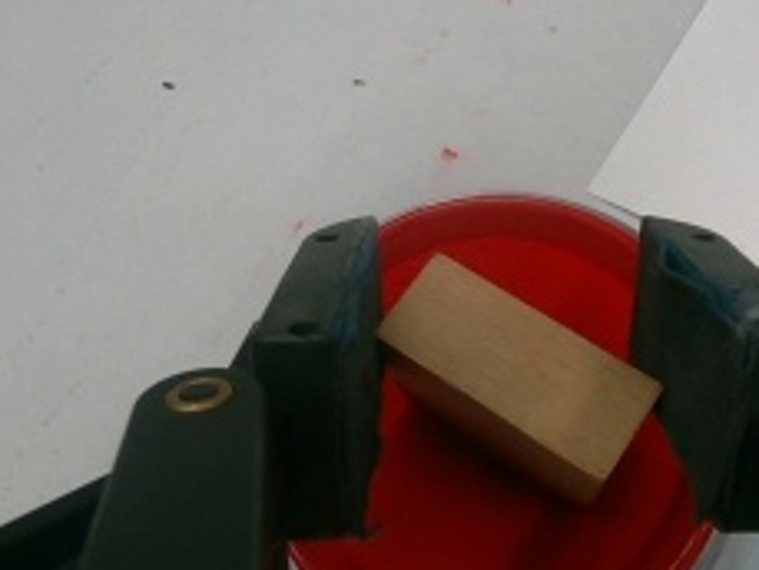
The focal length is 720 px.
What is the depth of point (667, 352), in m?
0.092
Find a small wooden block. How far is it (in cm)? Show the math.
Position in the image: (535, 392)
Edge pixels: (396, 307), (624, 448)
Size in the image = sqrt((624 - 396)^2 + (448 - 307)^2) = 268 px
Physical size: about 3.3 cm
Distance from the camera = focal length * physical size / size in the image = 720 * 3.3 / 268 = 8.9 cm
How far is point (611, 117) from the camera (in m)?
0.147
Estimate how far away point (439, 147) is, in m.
0.148
